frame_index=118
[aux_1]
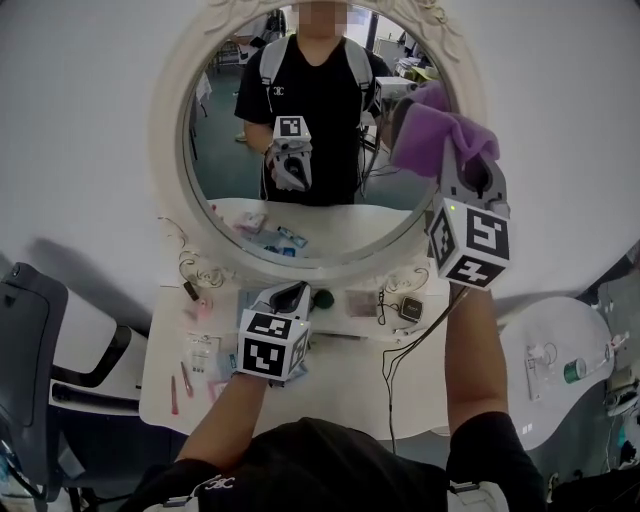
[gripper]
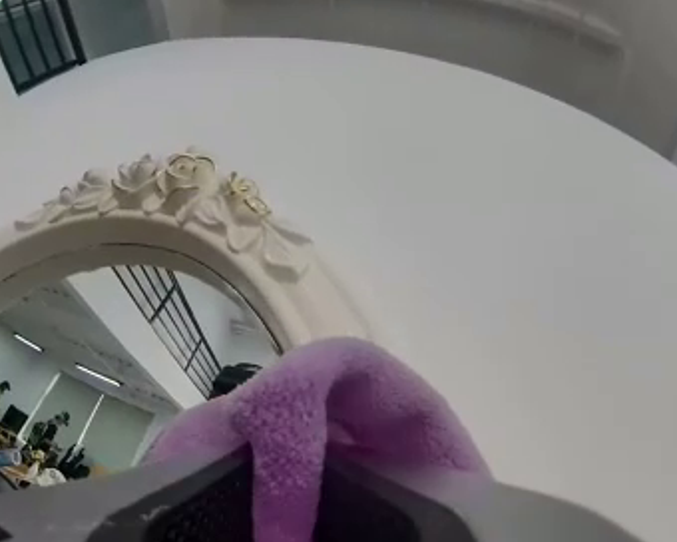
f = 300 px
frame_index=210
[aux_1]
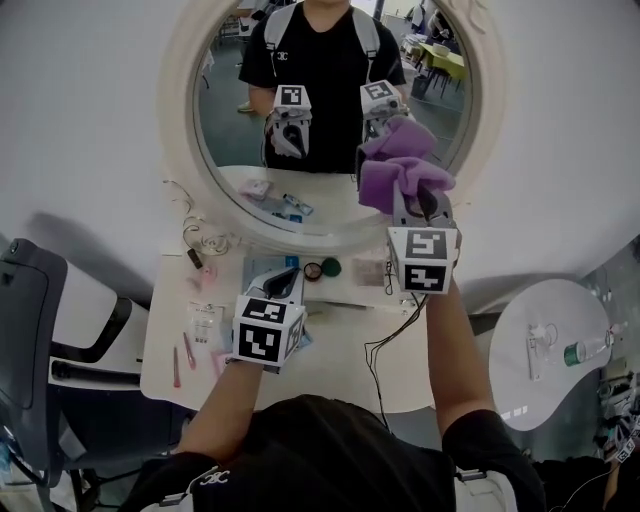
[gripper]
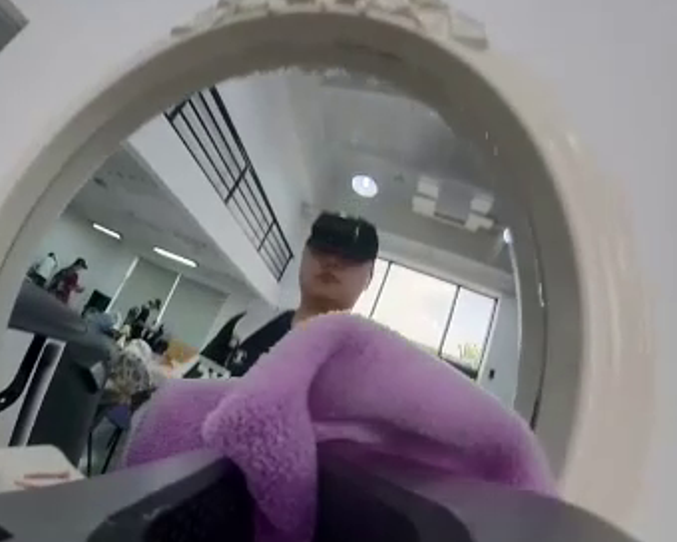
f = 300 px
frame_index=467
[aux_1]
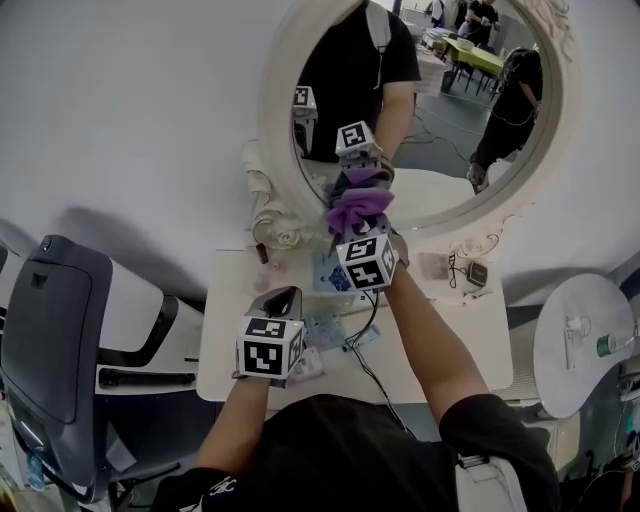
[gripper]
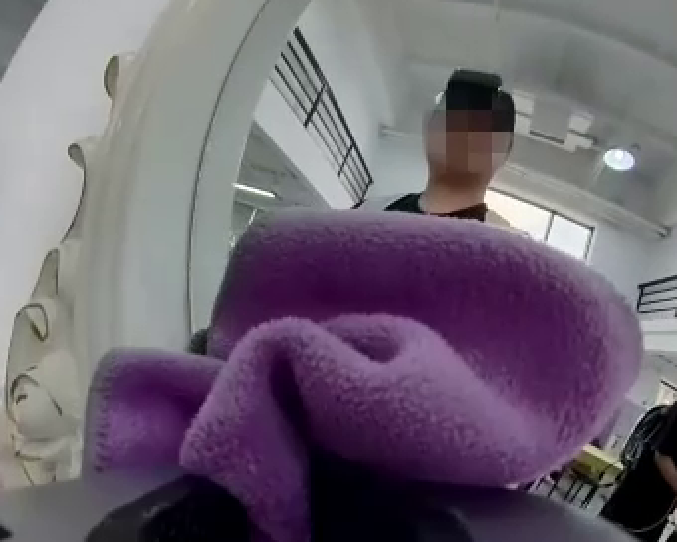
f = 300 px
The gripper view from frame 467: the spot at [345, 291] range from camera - 92 millimetres
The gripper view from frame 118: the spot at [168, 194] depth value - 217 millimetres
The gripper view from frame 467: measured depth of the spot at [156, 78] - 108 millimetres
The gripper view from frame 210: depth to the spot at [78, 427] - 711 millimetres
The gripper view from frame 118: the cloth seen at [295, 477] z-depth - 80 millimetres
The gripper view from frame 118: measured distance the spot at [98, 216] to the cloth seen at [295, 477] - 268 millimetres
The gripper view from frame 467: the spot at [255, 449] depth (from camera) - 75 millimetres
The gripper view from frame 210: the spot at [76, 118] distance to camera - 227 millimetres
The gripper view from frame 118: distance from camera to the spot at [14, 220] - 199 millimetres
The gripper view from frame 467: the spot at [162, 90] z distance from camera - 107 millimetres
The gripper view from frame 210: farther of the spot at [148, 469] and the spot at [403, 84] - the spot at [403, 84]
